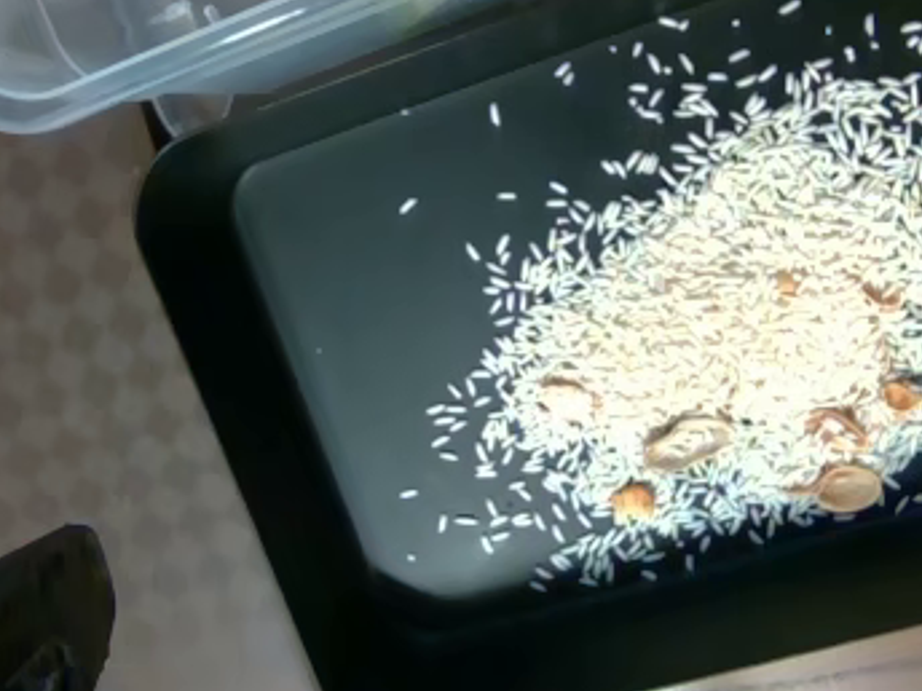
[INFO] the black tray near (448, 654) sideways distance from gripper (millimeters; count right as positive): -27
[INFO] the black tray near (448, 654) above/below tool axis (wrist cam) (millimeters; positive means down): 158
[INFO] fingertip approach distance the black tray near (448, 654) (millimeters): 138
